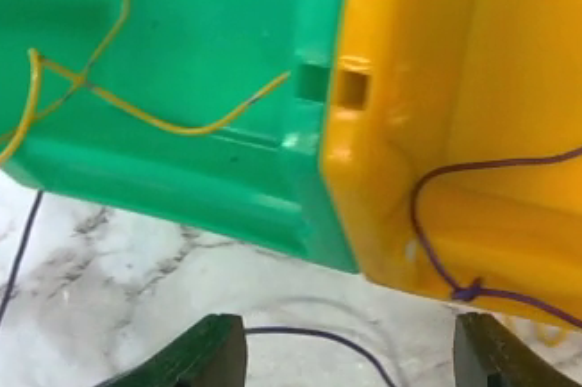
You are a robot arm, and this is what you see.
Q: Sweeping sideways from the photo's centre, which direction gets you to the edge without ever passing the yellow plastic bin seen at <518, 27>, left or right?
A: Left
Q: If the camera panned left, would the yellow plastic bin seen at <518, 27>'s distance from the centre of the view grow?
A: Yes
